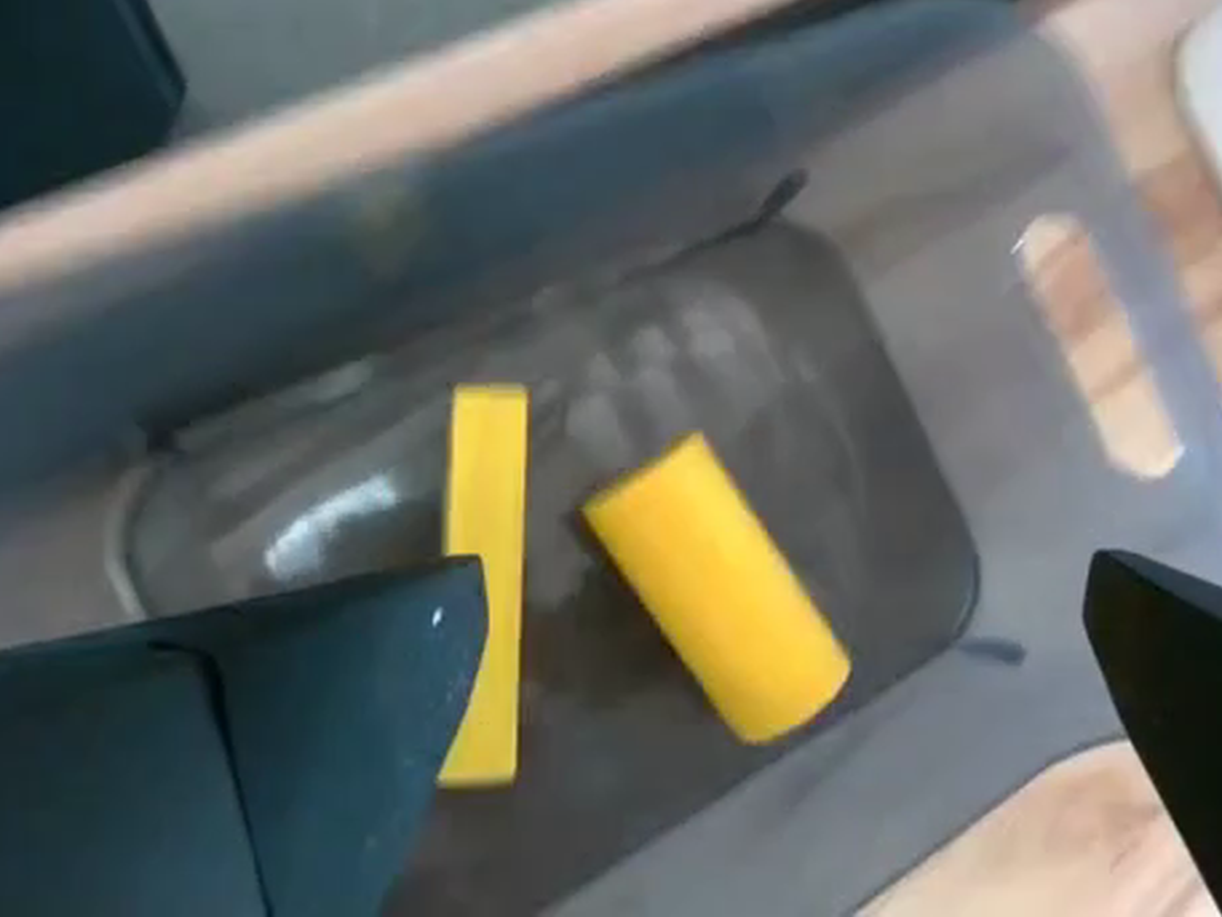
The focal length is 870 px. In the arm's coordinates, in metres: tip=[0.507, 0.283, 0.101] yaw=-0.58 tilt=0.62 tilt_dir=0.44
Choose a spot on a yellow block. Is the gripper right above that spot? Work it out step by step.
Yellow block: pixel (683, 533)
Going straight down, the gripper lands at: (645, 595)
Offset right in the image ≈ 0.005 m
Offset up in the image ≈ 0.012 m
Image right, in the arm's axes = (cos(yaw), sin(yaw)) = (cos(-0.58), sin(-0.58)) = (0.836, -0.548)
Image up, in the arm's axes = (-sin(yaw), cos(yaw)) = (0.548, 0.836)
Move = offset right · image right + offset up · image up = 0.005 · (0.836, -0.548) + 0.012 · (0.548, 0.836) = (0.011, 0.007) m
Target = tip + move = (0.507, 0.283) + (0.011, 0.007) = (0.518, 0.290) m
Distance to move = √(0.011² + 0.007²) = 0.013 m
Lined up (within 0.02 m)? 0.013 < 0.02, so yes
